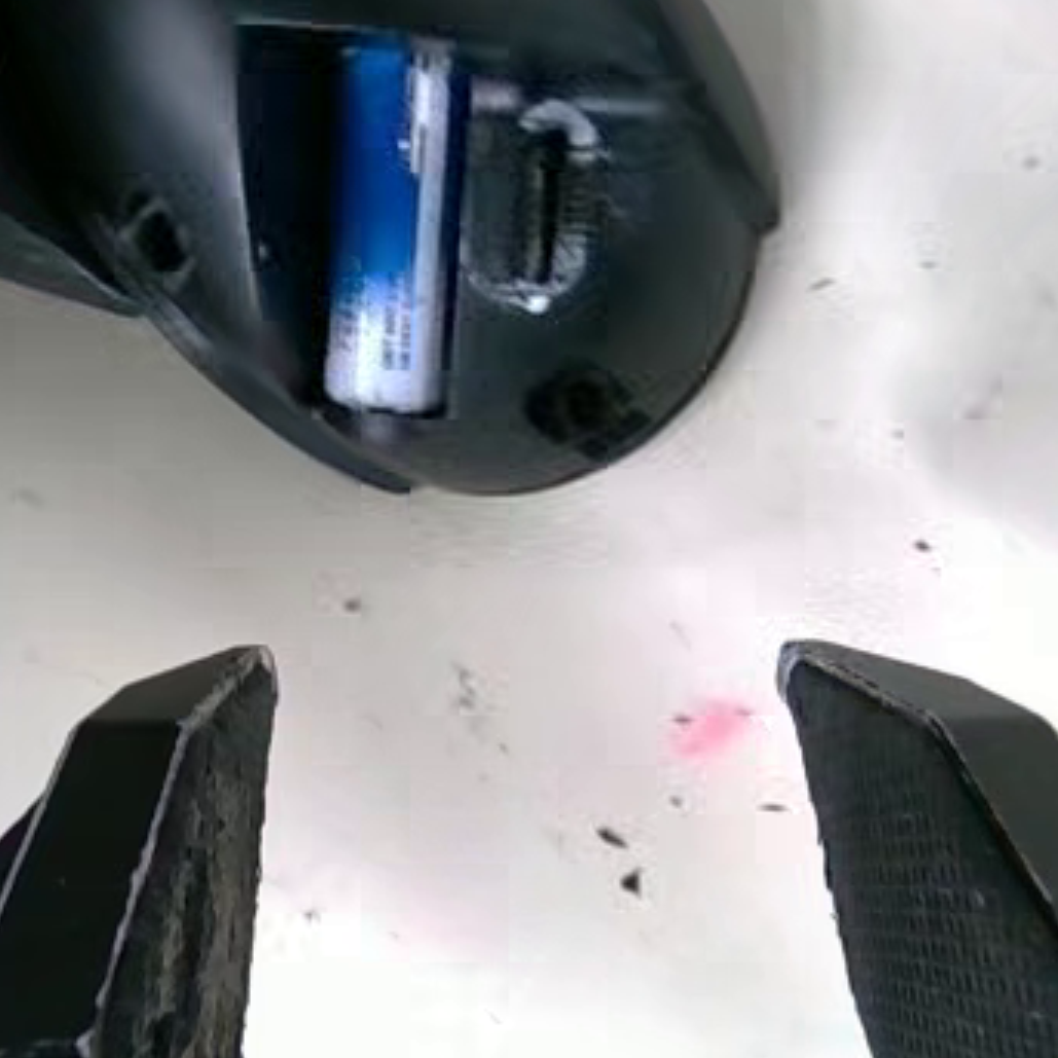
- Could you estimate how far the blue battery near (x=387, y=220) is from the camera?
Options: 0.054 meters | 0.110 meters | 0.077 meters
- 0.110 meters
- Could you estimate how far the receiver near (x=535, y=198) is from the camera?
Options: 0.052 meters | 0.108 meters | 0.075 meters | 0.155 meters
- 0.108 meters
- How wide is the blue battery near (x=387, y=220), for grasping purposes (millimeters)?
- 11 millimeters
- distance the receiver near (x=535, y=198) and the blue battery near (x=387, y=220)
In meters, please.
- 0.013 meters
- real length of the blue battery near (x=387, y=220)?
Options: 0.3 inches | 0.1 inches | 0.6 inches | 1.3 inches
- 1.3 inches
